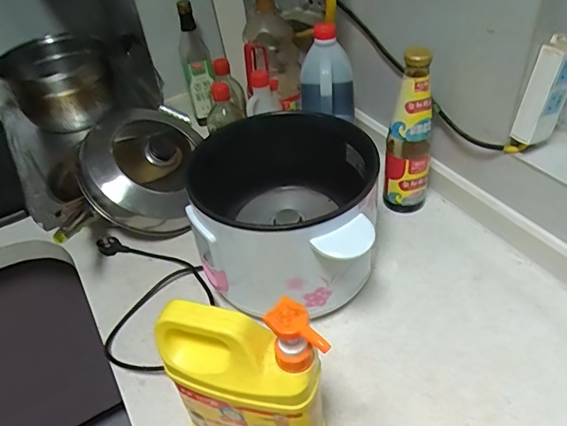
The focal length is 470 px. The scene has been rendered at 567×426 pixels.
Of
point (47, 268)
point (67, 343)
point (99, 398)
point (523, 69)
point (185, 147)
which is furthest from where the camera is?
point (99, 398)

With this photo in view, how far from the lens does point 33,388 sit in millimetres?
1153

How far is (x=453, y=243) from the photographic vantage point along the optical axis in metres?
0.753

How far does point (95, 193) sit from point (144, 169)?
9.2cm

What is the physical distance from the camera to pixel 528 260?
0.710 metres

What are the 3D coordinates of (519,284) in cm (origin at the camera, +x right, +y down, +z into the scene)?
(34.0, 10.4, 68.5)

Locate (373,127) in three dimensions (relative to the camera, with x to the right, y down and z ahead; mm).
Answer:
(157, -150, 830)

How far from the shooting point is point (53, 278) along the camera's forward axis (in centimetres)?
95.9

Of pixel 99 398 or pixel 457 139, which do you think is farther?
pixel 99 398

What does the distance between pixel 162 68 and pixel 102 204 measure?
0.402m

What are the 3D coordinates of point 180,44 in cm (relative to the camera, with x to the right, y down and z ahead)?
(-23.0, -37.5, 105.9)

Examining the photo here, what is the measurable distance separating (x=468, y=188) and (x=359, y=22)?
33.3 cm

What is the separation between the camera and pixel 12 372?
1.101m

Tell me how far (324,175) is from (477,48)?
0.277 meters

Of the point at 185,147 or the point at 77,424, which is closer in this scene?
the point at 185,147

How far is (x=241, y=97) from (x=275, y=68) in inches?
3.76

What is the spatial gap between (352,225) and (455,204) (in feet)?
1.137

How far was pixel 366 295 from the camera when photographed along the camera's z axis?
26.90 inches

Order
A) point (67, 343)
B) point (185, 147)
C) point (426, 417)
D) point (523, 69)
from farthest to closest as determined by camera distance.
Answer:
point (67, 343) → point (185, 147) → point (523, 69) → point (426, 417)

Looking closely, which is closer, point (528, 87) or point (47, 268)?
point (528, 87)

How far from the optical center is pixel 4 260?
897mm

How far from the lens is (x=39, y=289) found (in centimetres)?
97.7

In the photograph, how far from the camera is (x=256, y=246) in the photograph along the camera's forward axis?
0.616m
